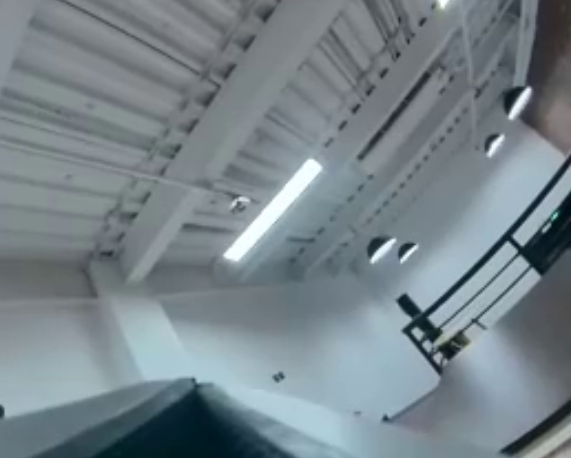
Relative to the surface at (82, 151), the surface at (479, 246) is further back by 461 cm.
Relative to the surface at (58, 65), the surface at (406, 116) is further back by 259 cm.
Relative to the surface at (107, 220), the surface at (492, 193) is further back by 390 cm.
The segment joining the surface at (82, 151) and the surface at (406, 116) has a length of 365 cm.
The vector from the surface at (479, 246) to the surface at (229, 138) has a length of 610 cm.
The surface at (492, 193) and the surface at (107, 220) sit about 689 cm from each other.
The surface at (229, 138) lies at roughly 232 cm from the camera.
